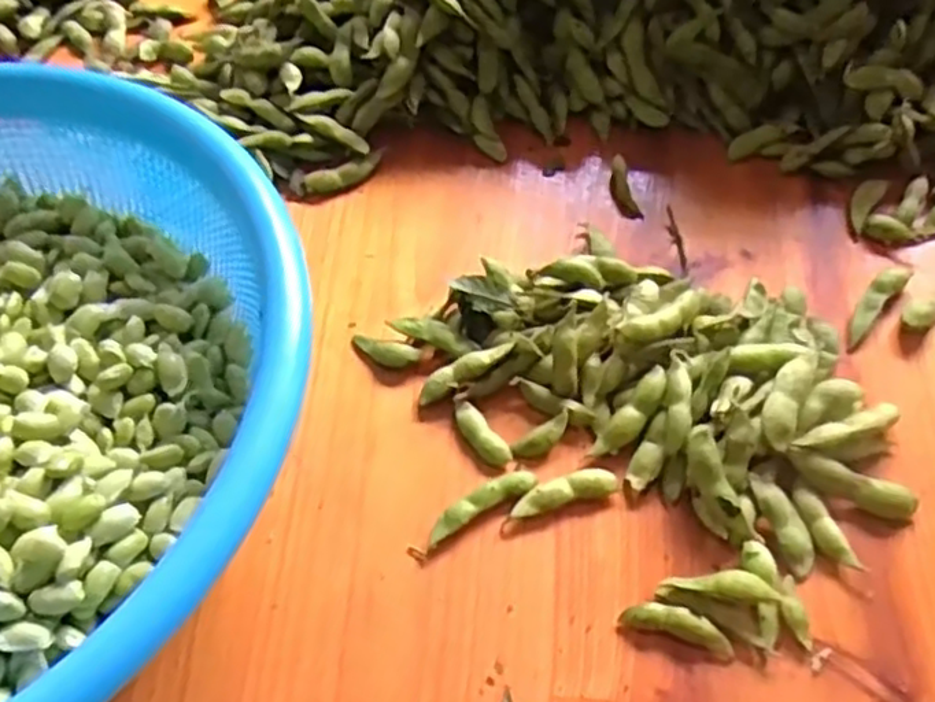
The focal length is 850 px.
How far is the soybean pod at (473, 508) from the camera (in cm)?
33.2
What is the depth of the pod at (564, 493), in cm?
33.3
